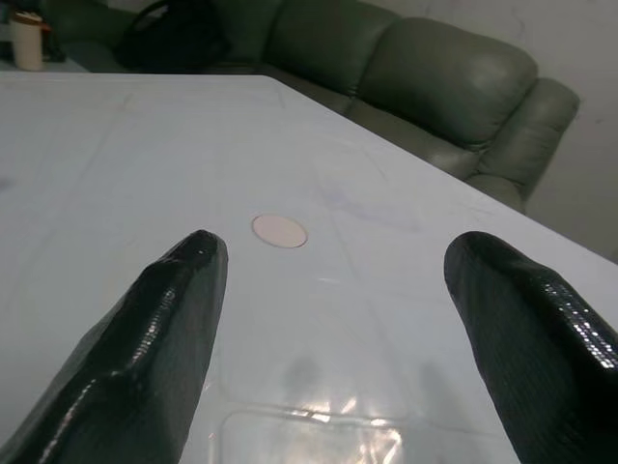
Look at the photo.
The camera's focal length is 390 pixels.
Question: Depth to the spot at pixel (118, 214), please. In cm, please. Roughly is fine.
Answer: Roughly 31 cm.

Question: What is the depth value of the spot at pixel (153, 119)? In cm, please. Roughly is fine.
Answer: 48 cm, roughly.

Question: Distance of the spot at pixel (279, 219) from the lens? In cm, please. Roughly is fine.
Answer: I'd say 36 cm.

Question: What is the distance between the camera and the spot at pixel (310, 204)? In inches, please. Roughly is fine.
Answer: 16 in.

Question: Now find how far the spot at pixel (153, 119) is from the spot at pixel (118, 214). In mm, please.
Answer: Looks like 214 mm.

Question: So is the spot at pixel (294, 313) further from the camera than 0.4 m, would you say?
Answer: Nope.

